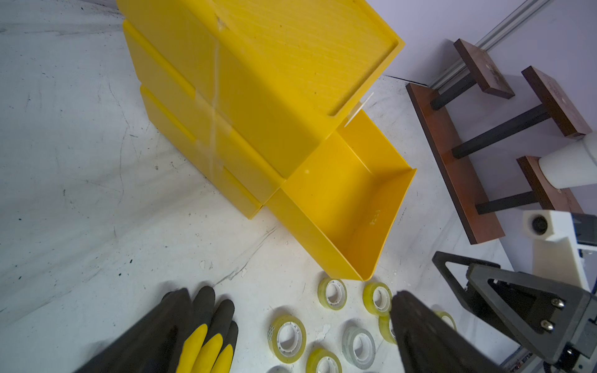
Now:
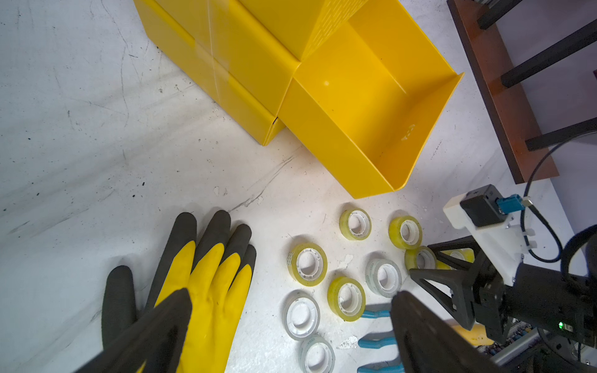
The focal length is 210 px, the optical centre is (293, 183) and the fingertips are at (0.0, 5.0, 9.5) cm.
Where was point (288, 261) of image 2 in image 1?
[269, 335]
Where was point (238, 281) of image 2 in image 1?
[219, 364]
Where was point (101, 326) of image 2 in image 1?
out of view
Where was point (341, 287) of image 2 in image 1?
[319, 361]
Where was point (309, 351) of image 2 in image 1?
out of view
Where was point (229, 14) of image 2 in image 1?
[231, 139]
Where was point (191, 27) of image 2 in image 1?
[194, 131]
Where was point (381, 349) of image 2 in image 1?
out of view
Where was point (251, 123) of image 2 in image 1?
[240, 201]
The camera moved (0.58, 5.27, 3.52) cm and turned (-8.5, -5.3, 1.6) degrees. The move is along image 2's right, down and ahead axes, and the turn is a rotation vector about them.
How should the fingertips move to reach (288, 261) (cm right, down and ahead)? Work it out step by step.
Same point in image 1: (269, 335)
Lens distortion: small, but non-square pixels can throw off triangulation
Estimated depth: about 26.5 cm
Right of the camera: about -0.6 cm
Down from the camera: about 9.2 cm
From the fingertips = (right, down, depth) - fingertips = (-0.6, 9.2, 26.5) - (0.0, 5.0, 9.5) = (-0.6, 4.2, 17.0) cm
Between the fingers? no
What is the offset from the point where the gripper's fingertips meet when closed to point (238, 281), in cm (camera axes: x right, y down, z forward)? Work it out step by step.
Same point in image 1: (219, 364)
Lens distortion: small, but non-square pixels can throw off triangulation
Estimated depth: about 22.9 cm
Right of the camera: about -6.0 cm
Down from the camera: about 10.0 cm
From the fingertips = (right, down, depth) - fingertips = (-6.0, 10.0, 22.9) - (0.0, 5.0, 9.5) = (-6.0, 5.0, 13.4) cm
Between the fingers? no
